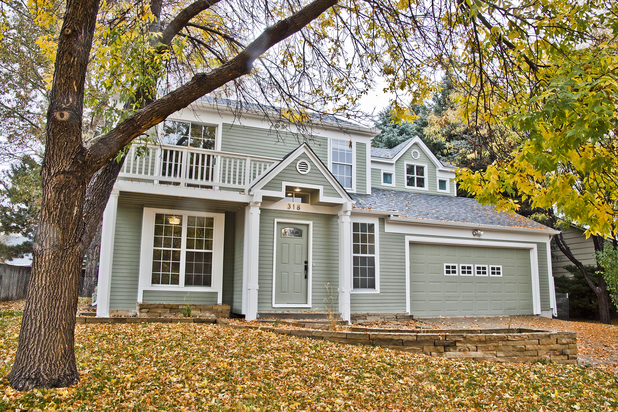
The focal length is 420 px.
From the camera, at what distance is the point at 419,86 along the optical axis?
6875 millimetres

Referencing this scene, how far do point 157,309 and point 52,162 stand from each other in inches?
248

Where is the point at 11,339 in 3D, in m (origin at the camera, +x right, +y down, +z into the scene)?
(-4.34, 1.95, 6.13)

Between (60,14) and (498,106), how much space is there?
27.3 ft

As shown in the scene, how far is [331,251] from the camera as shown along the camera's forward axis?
37.0ft

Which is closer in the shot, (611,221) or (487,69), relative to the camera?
(611,221)

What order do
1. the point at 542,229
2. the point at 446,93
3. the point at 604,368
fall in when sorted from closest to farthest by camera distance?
1. the point at 604,368
2. the point at 542,229
3. the point at 446,93

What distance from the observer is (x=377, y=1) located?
240 inches

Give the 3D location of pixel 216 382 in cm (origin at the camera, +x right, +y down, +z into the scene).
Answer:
(-99, 189, 451)

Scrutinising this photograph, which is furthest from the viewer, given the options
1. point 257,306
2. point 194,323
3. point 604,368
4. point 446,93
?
point 446,93

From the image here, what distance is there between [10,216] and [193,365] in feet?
71.3

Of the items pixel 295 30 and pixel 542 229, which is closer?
pixel 295 30

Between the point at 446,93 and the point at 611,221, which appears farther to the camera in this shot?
the point at 446,93

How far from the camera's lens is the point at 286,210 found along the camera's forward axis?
11.0 metres

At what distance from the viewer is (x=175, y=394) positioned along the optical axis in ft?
13.4

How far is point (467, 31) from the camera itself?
5879 mm

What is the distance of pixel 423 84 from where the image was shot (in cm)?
680

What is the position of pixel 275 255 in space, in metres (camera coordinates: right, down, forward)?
(-0.86, 1.25, 10.70)

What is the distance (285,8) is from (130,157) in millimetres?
4932

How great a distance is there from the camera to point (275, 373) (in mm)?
4992

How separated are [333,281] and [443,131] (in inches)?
578

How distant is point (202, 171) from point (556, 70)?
8.16 m

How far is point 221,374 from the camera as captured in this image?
189 inches
